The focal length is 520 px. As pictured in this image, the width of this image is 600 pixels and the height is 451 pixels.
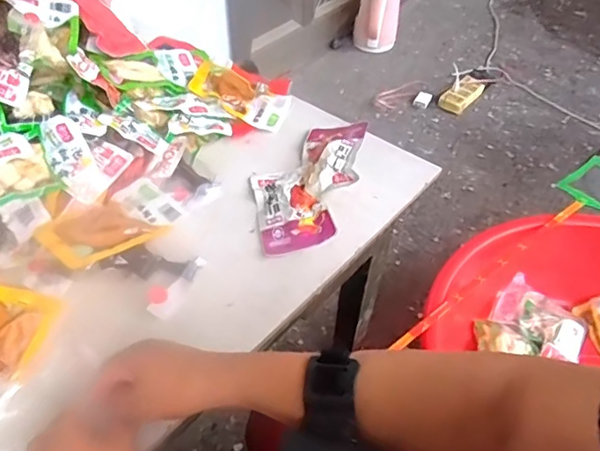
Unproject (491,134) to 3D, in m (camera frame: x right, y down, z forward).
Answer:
(0.550, -0.262, 1.496)

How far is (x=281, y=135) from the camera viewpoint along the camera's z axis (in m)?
0.719

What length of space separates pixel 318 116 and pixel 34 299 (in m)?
0.443

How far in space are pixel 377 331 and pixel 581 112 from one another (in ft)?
3.395

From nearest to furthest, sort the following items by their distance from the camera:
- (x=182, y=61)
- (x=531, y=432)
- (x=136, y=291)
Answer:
(x=531, y=432) → (x=136, y=291) → (x=182, y=61)

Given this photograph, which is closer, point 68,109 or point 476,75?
point 68,109

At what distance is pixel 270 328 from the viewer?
50.6 cm

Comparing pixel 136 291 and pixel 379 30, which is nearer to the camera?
pixel 136 291

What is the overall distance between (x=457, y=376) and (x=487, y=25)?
1990mm

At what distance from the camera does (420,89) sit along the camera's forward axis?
1612mm

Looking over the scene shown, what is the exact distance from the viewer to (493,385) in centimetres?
32.9

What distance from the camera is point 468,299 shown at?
106.5cm

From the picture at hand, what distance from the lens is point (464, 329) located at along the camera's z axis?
1038 millimetres

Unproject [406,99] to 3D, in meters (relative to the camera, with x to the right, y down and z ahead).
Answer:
(0.324, -0.381, 1.571)

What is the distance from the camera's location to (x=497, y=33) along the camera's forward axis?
196.4cm

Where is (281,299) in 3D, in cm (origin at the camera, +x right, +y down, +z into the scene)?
(-1.9, 7.4, 52.4)

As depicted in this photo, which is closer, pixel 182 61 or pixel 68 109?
pixel 68 109

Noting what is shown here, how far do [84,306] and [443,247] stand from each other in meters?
0.887

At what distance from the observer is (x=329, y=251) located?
555 millimetres

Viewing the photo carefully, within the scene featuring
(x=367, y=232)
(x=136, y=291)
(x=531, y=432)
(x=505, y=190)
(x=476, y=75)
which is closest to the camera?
(x=531, y=432)

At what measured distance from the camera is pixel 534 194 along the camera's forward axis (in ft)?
4.337

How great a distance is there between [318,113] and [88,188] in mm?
343

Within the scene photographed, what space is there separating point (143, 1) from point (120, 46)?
0.876m
